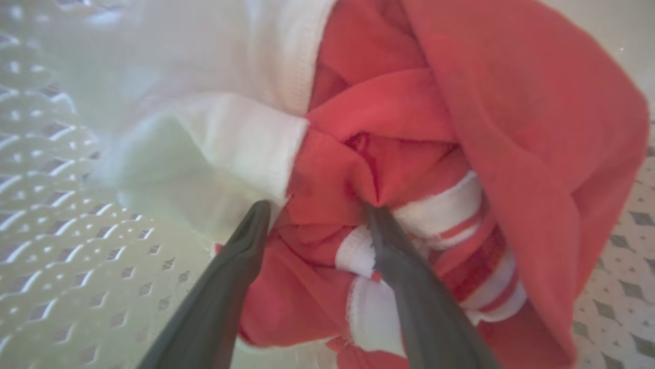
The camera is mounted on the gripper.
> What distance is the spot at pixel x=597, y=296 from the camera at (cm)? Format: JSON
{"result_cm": 17.2}
